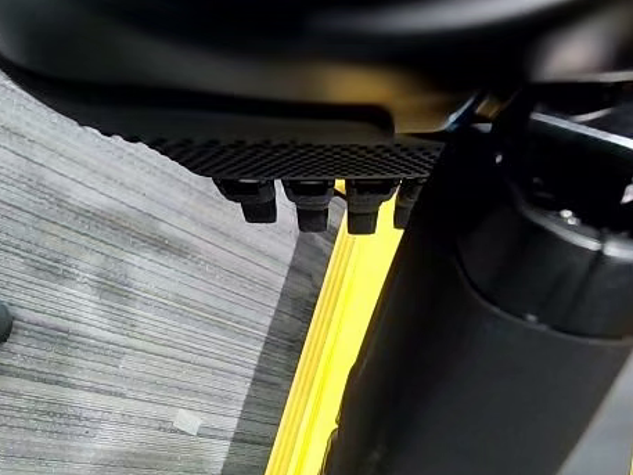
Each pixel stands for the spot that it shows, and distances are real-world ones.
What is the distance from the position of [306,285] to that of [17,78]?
2.463ft

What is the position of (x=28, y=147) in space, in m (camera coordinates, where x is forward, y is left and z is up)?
(0.553, 0.358, 0.110)

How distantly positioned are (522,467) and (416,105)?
6.7 cm

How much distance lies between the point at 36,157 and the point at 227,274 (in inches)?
11.83

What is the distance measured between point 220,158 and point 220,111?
0.039m

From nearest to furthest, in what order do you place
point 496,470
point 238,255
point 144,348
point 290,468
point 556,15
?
point 556,15 < point 496,470 < point 290,468 < point 144,348 < point 238,255

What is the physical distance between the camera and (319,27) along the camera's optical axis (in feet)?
0.162

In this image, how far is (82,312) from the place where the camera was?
0.578 meters

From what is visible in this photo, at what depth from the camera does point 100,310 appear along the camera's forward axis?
0.592 m

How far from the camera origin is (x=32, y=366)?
54.2 centimetres

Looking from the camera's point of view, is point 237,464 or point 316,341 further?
point 237,464

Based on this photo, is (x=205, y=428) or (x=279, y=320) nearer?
(x=205, y=428)

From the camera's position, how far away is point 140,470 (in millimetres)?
611

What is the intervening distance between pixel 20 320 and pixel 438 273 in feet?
2.027

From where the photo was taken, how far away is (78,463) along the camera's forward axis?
0.565m

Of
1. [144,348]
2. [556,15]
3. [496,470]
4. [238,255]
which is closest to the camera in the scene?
[556,15]

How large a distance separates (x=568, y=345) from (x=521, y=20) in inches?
1.78

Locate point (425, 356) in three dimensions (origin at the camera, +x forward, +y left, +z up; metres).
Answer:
(0.070, -0.019, -0.021)

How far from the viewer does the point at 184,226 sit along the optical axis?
667mm

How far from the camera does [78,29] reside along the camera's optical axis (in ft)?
0.167

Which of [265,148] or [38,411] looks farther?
[38,411]

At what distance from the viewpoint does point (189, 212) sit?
67.1cm

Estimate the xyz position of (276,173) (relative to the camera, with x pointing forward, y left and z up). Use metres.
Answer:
(0.116, 0.011, 0.017)
